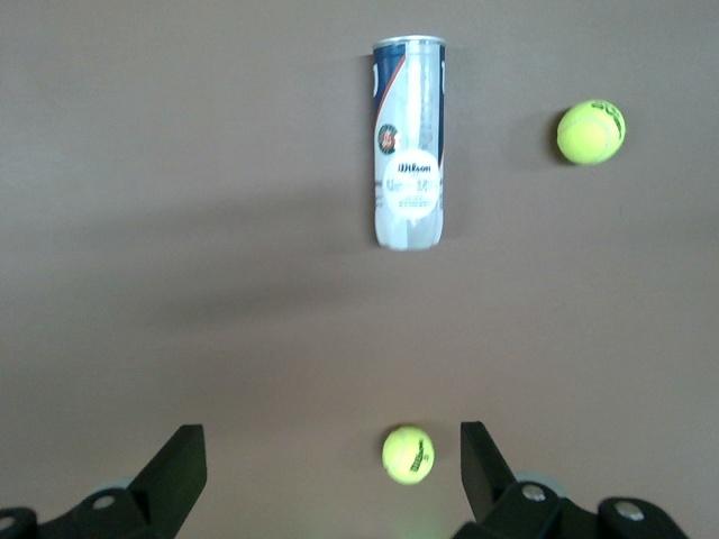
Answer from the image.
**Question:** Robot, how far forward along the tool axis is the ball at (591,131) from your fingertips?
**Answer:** 12.1 inches

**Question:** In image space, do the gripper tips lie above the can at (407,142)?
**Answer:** no

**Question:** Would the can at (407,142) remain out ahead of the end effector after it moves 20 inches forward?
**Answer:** no

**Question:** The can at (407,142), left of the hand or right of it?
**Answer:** right

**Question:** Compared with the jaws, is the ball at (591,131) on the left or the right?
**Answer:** right

